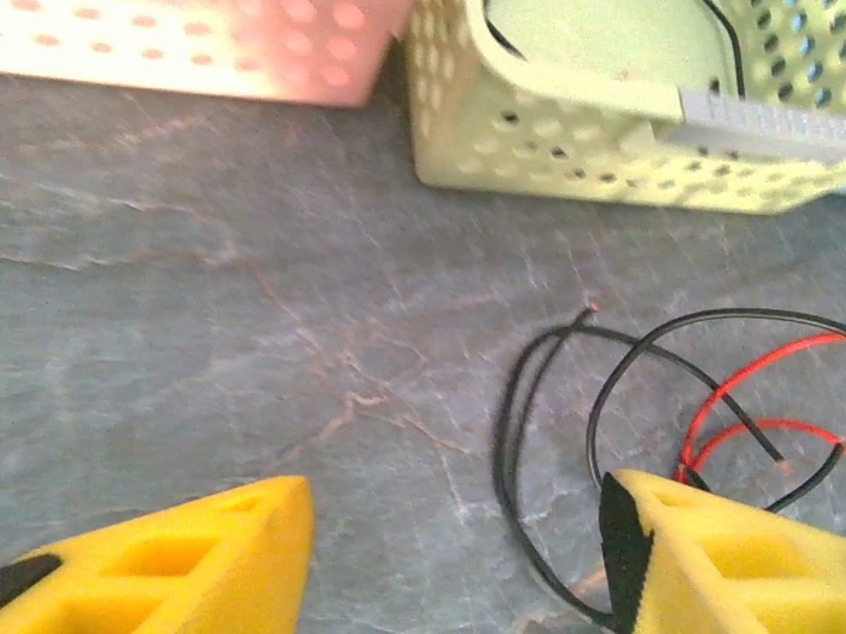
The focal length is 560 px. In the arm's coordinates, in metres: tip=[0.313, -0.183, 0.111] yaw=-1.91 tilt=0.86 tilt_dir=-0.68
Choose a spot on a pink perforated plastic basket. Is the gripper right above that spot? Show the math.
Pink perforated plastic basket: at (286, 26)
Spot straight below the gripper: (352, 497)
Gap right in the image ~ -0.037 m
Gap up in the image ~ 0.137 m
Image right, in the arm's axes = (cos(yaw), sin(yaw)) = (cos(-1.91), sin(-1.91)) = (-0.333, -0.943)
Image up, in the arm's axes = (-sin(yaw), cos(yaw)) = (0.943, -0.333)
Move = gap right * image right + gap up * image up = -0.037 * (-0.333, -0.943) + 0.137 * (0.943, -0.333) = (0.142, -0.011) m
Goal = tip + move = (0.313, -0.183) + (0.142, -0.011) = (0.455, -0.194) m
Length of the move = sqrt(0.142**2 + (-0.011)**2) = 0.142 m
Lined up (within 0.02 m)? 0.142 >= 0.02, so no
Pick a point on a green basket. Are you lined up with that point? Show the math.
Green basket: at (607, 114)
Spot straight below the gripper: (352, 497)
Gap right in the image ~ 0.058 m
Gap up in the image ~ 0.107 m
Image right, in the arm's axes = (cos(yaw), sin(yaw)) = (cos(-1.91), sin(-1.91)) = (-0.333, -0.943)
Image up, in the arm's axes = (-sin(yaw), cos(yaw)) = (0.943, -0.333)
Move = gap right * image right + gap up * image up = 0.058 * (-0.333, -0.943) + 0.107 * (0.943, -0.333) = (0.082, -0.090) m
Goal = tip + move = (0.313, -0.183) + (0.082, -0.090) = (0.395, -0.273) m
Length of the move = sqrt(0.082**2 + (-0.090)**2) = 0.122 m
Lined up (within 0.02 m)? 0.122 >= 0.02, so no
